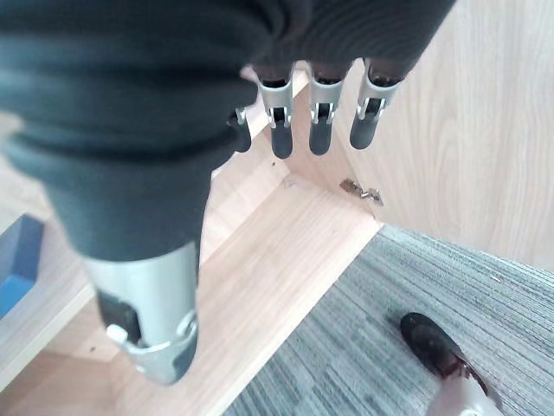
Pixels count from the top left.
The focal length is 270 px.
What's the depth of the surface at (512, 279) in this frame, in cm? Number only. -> 56.3
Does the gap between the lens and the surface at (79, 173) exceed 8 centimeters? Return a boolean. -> False
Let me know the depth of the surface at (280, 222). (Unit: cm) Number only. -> 66.0
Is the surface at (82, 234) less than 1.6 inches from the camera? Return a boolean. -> False
